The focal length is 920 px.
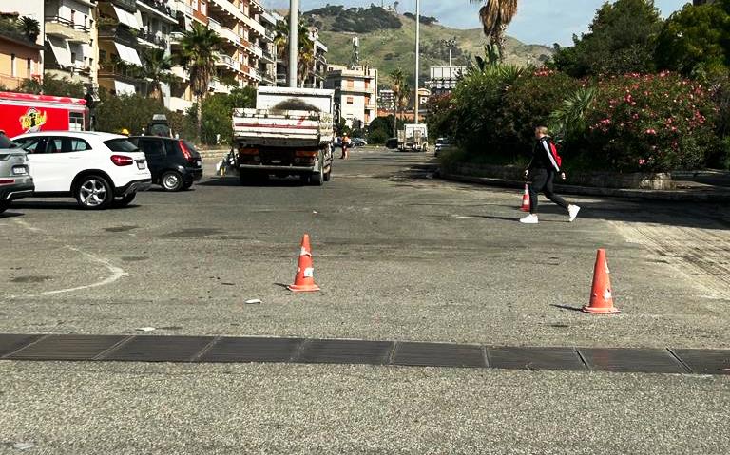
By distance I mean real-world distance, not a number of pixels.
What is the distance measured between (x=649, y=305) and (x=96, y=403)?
568cm

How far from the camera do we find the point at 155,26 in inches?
2938

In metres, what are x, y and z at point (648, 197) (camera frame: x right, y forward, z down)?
(7.64, 24.88, -0.82)

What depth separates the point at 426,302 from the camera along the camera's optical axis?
9.02 m

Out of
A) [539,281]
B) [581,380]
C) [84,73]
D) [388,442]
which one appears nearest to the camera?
[388,442]

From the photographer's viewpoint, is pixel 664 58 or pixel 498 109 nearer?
pixel 498 109

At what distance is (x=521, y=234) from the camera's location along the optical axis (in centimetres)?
1547

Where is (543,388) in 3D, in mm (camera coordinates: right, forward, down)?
(1138, 5898, 1032)

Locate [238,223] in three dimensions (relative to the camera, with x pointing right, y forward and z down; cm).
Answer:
(-228, 1662, -7)

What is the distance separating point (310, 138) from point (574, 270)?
1614cm

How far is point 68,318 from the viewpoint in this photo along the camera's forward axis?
807 cm

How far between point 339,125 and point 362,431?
2992cm

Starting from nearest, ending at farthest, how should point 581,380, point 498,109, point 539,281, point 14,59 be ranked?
1. point 581,380
2. point 539,281
3. point 498,109
4. point 14,59

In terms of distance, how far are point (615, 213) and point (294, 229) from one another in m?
8.08

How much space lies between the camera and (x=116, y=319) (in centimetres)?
805

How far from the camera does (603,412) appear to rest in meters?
5.37

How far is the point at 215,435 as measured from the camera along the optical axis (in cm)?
489

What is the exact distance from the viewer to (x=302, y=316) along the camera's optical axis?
27.1ft

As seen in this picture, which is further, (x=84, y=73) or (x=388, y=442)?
(x=84, y=73)

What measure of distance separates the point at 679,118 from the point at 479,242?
13.9 m

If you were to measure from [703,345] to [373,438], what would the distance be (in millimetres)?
3575

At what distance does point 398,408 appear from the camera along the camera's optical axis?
541 cm
